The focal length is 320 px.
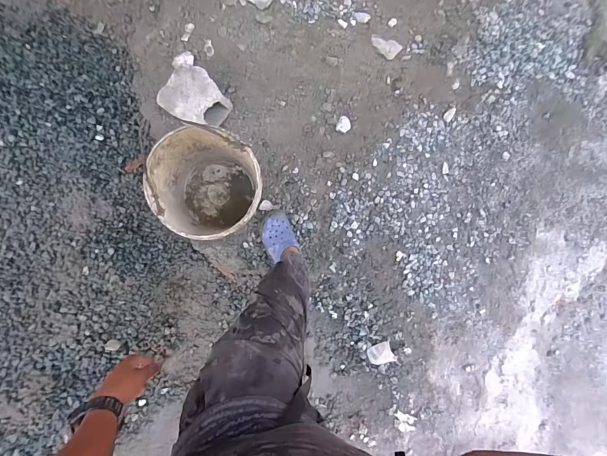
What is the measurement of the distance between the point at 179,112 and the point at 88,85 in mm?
439

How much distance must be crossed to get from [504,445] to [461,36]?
1.567 meters

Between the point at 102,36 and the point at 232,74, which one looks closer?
the point at 232,74

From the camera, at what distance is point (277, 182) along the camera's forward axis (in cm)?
123.1

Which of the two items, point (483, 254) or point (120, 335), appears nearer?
point (120, 335)

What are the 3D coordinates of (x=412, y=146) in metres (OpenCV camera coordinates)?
(0.423, -0.314, 1.258)

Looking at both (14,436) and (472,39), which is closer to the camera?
(14,436)

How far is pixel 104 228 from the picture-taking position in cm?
113.8

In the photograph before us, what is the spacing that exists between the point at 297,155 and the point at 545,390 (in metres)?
1.339

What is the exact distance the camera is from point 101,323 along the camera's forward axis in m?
1.109

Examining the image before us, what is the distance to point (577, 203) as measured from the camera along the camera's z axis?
1.283m

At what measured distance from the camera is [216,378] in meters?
0.505

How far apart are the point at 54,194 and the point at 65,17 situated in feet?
2.478

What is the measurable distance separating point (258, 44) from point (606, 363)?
1841 millimetres

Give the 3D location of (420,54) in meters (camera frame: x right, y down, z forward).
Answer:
(0.437, -0.648, 1.214)

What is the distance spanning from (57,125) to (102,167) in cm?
20.8

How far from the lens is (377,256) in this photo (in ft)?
4.157

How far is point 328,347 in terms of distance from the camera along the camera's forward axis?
1309mm

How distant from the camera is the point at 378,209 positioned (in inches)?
49.80

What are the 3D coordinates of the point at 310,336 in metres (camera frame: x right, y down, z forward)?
(0.028, 0.440, 1.312)

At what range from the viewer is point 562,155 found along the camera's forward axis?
1.265 meters
